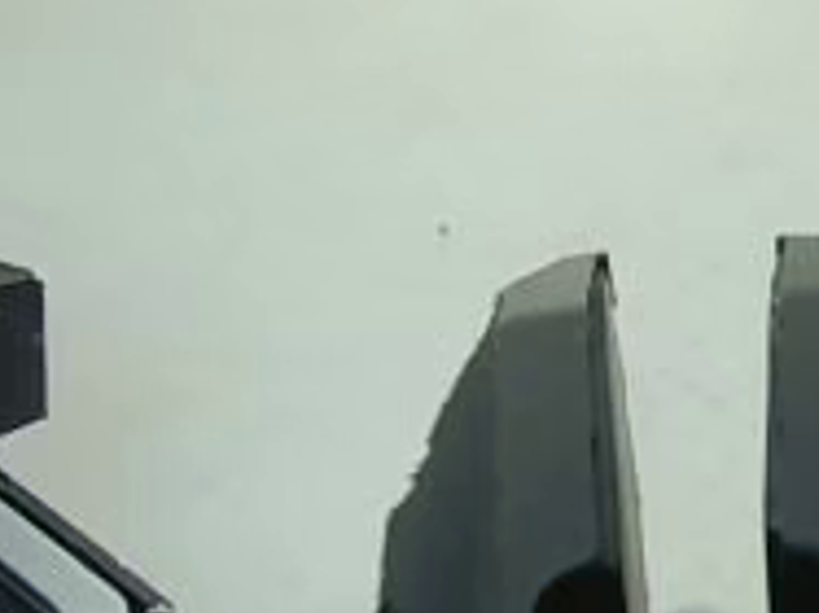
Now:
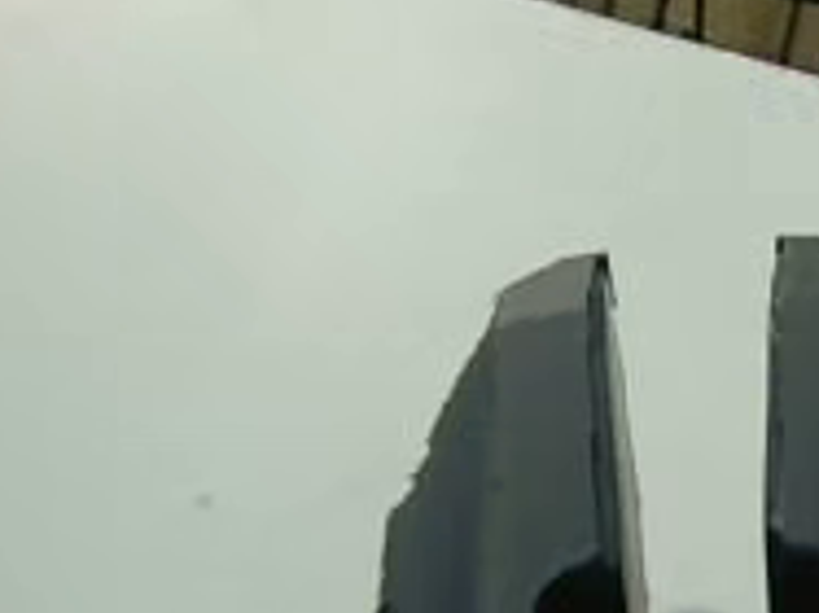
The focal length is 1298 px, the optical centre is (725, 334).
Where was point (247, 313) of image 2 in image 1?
[542, 65]
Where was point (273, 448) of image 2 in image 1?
[549, 193]
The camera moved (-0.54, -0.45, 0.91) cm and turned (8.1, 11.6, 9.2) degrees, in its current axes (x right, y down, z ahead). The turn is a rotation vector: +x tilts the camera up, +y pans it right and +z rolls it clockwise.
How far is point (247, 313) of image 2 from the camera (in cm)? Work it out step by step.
Same point in image 1: (542, 65)
Lens distortion: small
Without the rotation = (542, 65) rotated by (-8.1, -11.6, -9.2) degrees = (241, 298)
Shift in y = 298 - 313 = -15 px
Pixels from centre = 298 - 334 = -36 px
Depth = (focal length * move down - pixels from centre * move ahead) / shift = (1298 * (-0.45) - (-36) * 0.91) / (-15) = (-584.1 - (-32.76)) / (-15) = -551.34 / (-15) = 36.8 cm
